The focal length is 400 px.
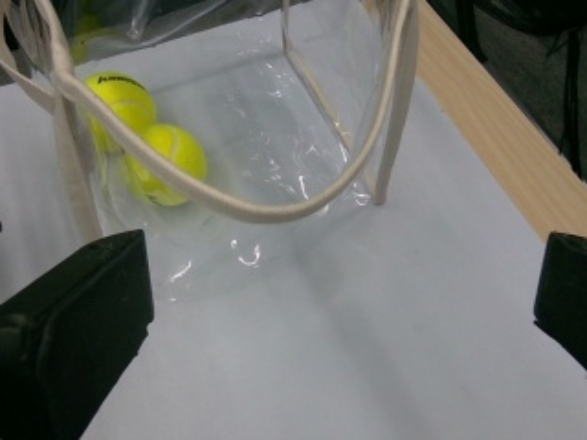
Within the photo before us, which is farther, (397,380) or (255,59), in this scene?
(255,59)

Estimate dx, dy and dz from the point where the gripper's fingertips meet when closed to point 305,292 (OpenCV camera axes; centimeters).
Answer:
(-0.3, 5.2, 21.1)

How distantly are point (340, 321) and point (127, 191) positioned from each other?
217 millimetres

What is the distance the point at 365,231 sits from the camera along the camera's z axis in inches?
13.66

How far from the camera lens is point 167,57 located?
1.395ft

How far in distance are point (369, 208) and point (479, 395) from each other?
0.563ft

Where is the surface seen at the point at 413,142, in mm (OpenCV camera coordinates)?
(119, -77, 389)

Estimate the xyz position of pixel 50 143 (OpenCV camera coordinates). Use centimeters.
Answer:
(-22.6, -7.1, 37.9)

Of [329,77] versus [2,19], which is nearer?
[2,19]

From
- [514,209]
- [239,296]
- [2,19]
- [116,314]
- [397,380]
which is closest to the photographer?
[116,314]

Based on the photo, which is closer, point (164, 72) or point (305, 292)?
point (305, 292)

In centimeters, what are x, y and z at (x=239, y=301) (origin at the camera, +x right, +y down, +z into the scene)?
(-4.3, 6.5, 32.0)

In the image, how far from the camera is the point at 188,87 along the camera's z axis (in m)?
0.41

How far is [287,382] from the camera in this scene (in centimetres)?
29.5

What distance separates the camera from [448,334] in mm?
310

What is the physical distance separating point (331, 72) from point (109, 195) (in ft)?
0.83

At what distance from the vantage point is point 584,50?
1.35 metres

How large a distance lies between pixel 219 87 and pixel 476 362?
0.35 m

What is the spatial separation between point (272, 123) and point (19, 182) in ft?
0.77

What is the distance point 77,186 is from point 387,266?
238mm

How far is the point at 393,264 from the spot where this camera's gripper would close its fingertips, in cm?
23.5

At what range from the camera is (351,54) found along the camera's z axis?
0.44m

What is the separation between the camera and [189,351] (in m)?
0.30

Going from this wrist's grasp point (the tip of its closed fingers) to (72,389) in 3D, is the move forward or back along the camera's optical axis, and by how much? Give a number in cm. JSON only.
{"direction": "back", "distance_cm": 5.0}

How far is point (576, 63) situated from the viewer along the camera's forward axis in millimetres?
1313

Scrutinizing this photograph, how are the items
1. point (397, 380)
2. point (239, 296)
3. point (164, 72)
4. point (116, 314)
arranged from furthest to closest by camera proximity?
1. point (164, 72)
2. point (239, 296)
3. point (397, 380)
4. point (116, 314)

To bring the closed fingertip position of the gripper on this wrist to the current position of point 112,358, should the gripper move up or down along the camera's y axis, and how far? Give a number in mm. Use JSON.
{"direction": "down", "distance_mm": 19}
